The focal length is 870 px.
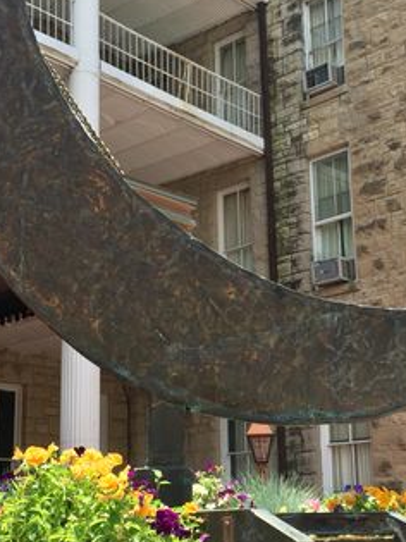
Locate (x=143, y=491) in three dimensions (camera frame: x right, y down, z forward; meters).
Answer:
(-0.22, 0.83, 3.25)

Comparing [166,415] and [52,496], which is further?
[166,415]

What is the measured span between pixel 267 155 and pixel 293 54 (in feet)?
5.75

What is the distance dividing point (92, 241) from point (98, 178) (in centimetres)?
23

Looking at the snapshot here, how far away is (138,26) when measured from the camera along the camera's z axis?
52.8 ft

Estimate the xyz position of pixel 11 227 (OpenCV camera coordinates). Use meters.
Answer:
(-0.67, -0.15, 3.05)

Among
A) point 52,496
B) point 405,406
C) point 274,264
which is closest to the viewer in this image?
point 52,496

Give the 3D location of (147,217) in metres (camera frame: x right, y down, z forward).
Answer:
(-0.21, -0.20, 3.22)

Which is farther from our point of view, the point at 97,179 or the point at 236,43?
the point at 236,43

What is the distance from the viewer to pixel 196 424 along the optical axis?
14243 mm

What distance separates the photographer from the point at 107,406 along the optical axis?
16.4 metres

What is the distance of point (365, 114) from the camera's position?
13245 mm

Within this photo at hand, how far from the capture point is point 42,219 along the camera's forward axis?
10.1ft

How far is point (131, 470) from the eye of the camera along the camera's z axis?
12.2ft

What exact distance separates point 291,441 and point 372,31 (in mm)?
6375

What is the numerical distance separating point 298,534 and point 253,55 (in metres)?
13.0

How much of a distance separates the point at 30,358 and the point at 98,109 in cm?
542

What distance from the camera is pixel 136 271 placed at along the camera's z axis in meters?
3.19

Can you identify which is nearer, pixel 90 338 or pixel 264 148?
pixel 90 338

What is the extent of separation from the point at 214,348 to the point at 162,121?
10447 millimetres

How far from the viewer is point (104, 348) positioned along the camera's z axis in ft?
10.3

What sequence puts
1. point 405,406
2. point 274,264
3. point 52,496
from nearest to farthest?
point 52,496 < point 405,406 < point 274,264

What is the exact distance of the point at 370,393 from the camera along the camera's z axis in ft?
11.6
